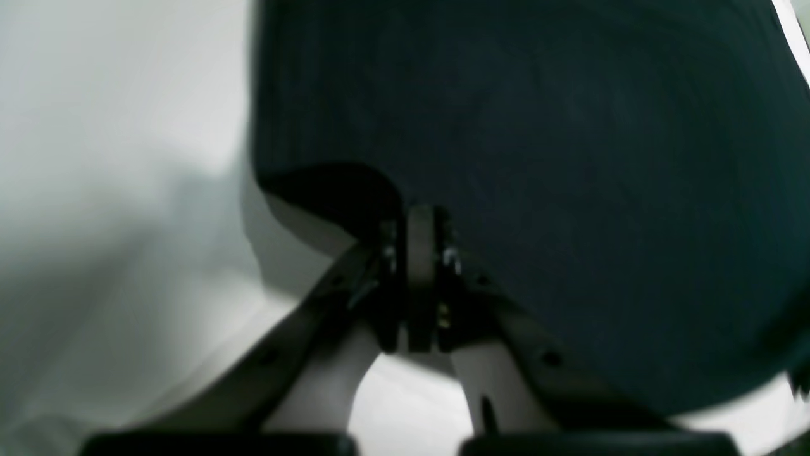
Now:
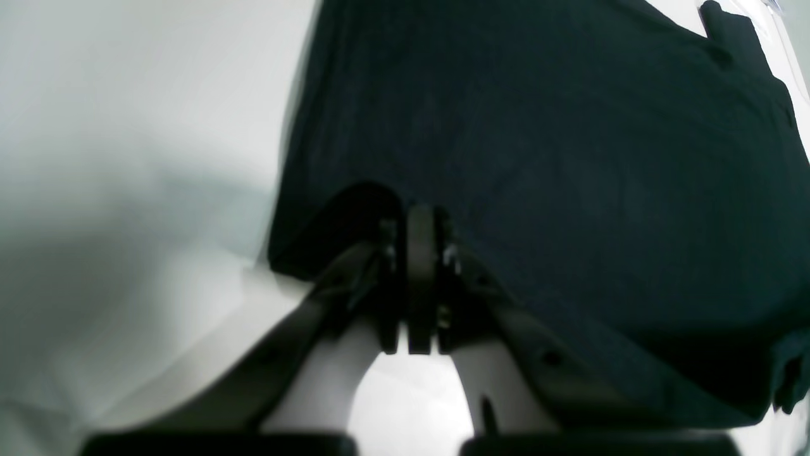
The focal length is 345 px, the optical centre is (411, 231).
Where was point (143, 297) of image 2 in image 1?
[144, 229]
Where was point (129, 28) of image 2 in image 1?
out of view
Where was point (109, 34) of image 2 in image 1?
out of view
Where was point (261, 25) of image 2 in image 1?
out of view
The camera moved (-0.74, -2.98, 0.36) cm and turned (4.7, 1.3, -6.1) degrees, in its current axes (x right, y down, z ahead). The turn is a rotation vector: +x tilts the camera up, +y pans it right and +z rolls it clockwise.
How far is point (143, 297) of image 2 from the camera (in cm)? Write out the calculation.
Match in image 1: (144, 229)
Lens distortion: small
Without the rotation = (144, 229) rotated by (-4.7, -1.3, 6.1) degrees = (132, 228)
Disparity in y = 228 − 297 = -69 px
Pixels from centre = 228 − 231 = -3 px
Depth = (focal length × move down − pixels from centre × move ahead) ÷ disparity = (345 × (-2.98) − (-3) × 0.36) ÷ (-69) = (-1028.1 − (-1.08)) ÷ (-69) = -1027.02 ÷ (-69) = 14.9 cm
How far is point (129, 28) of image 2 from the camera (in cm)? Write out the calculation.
Match in image 1: out of view, so can't triangulate
Depth ≈ 16.7 cm
